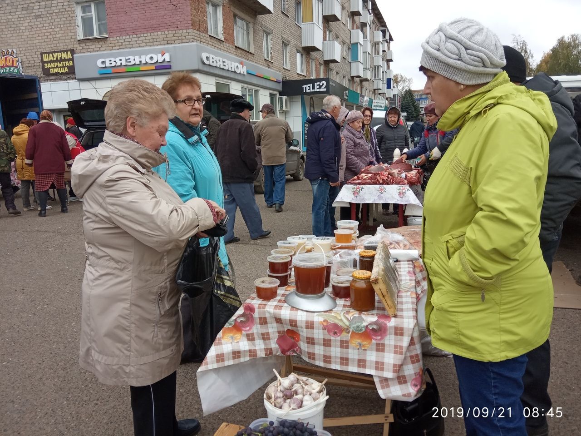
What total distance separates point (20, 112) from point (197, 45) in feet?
18.9

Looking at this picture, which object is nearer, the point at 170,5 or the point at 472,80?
the point at 472,80

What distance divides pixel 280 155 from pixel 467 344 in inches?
299

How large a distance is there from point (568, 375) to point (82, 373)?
3682mm

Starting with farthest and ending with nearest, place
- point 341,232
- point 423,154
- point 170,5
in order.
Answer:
point 170,5, point 423,154, point 341,232

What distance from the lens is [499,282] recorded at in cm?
162

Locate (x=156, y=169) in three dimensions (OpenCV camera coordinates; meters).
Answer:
(-0.92, -0.34, 2.91)

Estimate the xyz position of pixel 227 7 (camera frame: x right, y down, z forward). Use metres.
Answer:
(-2.34, -7.78, 15.62)

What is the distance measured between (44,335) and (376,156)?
6.57 meters

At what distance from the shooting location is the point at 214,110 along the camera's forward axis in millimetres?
11500

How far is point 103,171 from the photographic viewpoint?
1.85 m

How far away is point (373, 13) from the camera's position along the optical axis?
46.9m

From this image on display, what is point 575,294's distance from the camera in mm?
4539

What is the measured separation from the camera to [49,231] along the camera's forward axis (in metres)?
7.88

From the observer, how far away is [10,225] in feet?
27.8

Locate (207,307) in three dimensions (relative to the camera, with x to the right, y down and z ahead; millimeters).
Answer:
(-452, 489, 2303)

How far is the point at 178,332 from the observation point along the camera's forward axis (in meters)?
2.21

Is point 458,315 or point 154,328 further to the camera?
point 154,328

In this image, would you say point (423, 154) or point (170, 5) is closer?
point (423, 154)

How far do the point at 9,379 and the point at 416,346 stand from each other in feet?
10.2

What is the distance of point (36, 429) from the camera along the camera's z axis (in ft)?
8.88

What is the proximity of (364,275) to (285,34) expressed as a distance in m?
21.3

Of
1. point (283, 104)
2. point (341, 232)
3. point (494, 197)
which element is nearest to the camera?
point (494, 197)
